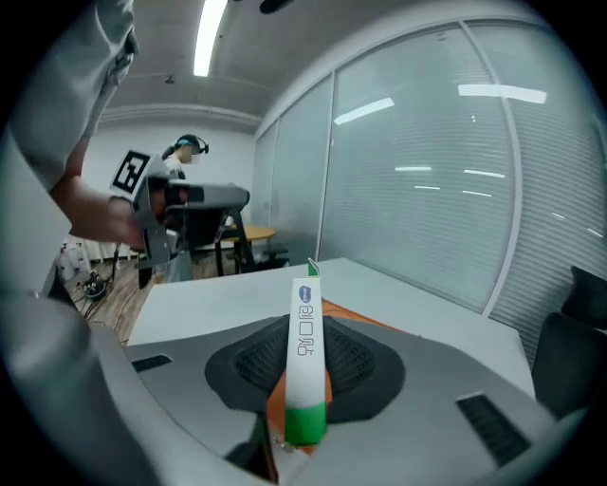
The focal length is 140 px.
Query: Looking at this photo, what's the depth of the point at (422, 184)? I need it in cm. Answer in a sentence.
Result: The point at (422, 184) is at a depth of 56.0 cm.
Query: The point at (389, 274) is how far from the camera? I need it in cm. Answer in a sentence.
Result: The depth of the point at (389, 274) is 73.8 cm.
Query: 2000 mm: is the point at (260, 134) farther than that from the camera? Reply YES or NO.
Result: YES
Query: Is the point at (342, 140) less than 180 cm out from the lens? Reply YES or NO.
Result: YES
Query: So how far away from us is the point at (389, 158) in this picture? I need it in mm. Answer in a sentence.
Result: Measured from the camera, the point at (389, 158) is 682 mm away.
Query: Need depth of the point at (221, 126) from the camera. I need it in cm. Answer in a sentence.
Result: Looking through the camera, the point at (221, 126) is about 237.5 cm away.
